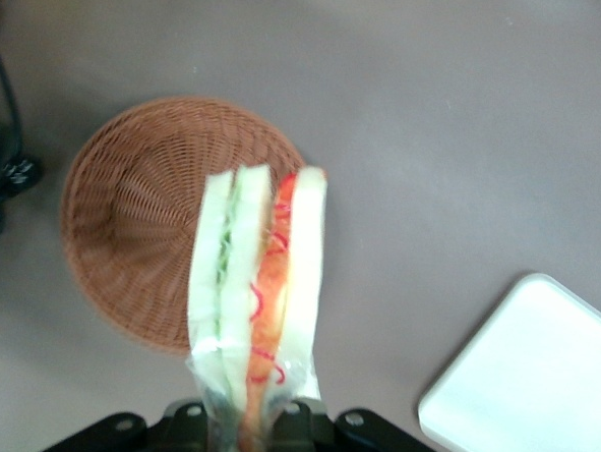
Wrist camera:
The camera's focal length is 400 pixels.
**Question:** More than 1000 millimetres between the camera and the tray @ <531, 384>?
a: Yes
b: No
**Answer:** b

**Question:** Please report how much more distance separates the camera from the basket @ <130, 231> than from the sandwich @ <257, 281>.
a: 593 millimetres
b: 312 millimetres
**Answer:** b

**Question:** Which one is less deep in the scene, pixel <301, 210> or pixel <346, 446>?
a: pixel <346, 446>
b: pixel <301, 210>
**Answer:** a

**Question:** What depth does the camera see pixel <131, 387> at?
a: 1721 millimetres
b: 1158 millimetres
c: 779 millimetres
d: 524 millimetres
**Answer:** d

**Question:** From the camera's point of view, is pixel <37, 81> or pixel <492, 378> farther away?
a: pixel <492, 378>
b: pixel <37, 81>
**Answer:** a

**Question:** Tell me how far into the scene pixel <179, 320> sits, measured from the camera.
a: 471 millimetres
b: 1027 millimetres
**Answer:** a

**Question:** Work out how far pixel <431, 133> is from the camera's viewpoint.
a: 466 millimetres
b: 1420 millimetres
c: 267 millimetres
d: 813 millimetres
**Answer:** a

